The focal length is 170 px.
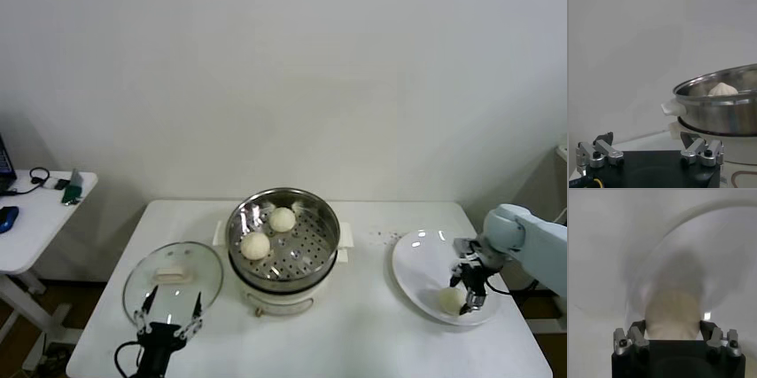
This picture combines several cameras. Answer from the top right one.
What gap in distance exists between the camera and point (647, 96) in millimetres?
703

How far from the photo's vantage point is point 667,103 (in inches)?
16.01

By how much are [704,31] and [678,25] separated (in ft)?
0.345

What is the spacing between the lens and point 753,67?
50.7cm

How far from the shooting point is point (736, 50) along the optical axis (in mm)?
717

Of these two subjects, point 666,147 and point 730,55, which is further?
point 730,55

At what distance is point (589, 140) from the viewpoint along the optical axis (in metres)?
0.709

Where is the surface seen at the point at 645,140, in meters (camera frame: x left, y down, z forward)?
(0.075, 0.192, 0.694)

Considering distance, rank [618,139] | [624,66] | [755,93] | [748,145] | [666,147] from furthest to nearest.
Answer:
[618,139]
[624,66]
[666,147]
[748,145]
[755,93]

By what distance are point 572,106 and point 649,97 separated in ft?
1.097

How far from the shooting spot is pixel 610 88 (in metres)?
0.674

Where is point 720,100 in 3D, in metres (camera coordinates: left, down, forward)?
(-0.094, 0.012, 0.297)

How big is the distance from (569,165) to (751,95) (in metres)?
0.794

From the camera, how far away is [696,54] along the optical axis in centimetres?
69.7

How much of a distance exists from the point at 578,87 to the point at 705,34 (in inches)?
21.78

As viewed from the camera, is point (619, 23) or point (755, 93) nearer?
point (755, 93)

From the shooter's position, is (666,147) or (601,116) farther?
(601,116)

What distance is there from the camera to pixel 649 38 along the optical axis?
25.92 inches

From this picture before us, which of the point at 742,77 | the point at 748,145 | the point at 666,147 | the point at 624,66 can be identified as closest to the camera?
the point at 748,145

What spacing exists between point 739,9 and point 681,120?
1.767 ft

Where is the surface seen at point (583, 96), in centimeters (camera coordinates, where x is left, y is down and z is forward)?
(33.2, 1.2, 66.6)

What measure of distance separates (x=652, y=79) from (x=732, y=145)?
43.7cm

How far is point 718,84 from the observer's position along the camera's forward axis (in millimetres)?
483
